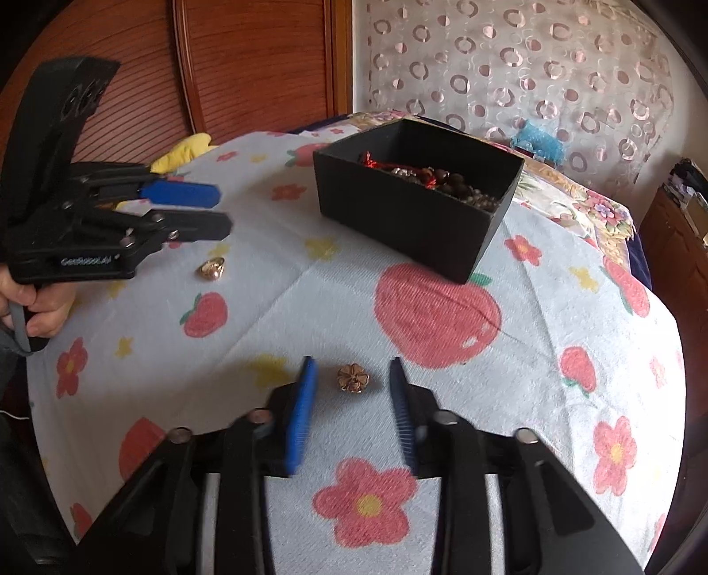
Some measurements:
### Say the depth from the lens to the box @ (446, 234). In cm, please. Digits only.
14.8

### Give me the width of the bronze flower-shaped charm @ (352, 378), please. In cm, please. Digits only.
1.5

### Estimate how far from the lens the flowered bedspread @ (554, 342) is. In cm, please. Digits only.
13.7

